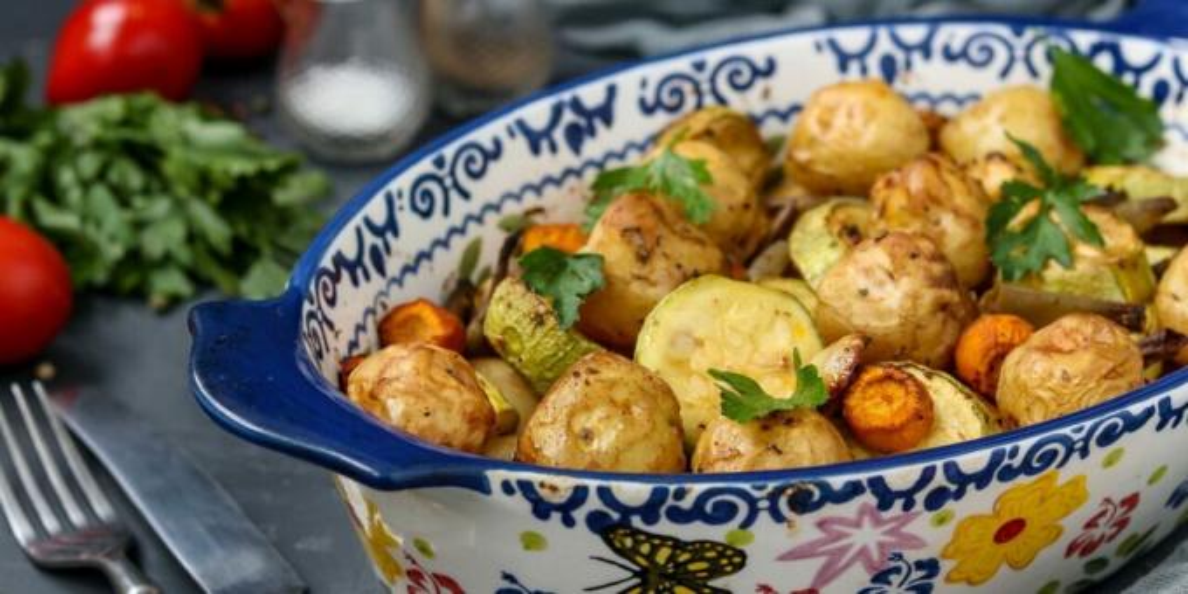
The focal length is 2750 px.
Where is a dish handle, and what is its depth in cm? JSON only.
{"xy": [304, 402], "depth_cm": 68.1}
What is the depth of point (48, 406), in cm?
88.9
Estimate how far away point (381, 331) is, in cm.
80.8
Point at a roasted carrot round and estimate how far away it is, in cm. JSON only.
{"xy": [888, 409], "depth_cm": 72.9}
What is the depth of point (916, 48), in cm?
92.9
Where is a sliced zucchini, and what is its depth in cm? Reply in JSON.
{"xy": [724, 343], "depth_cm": 75.7}
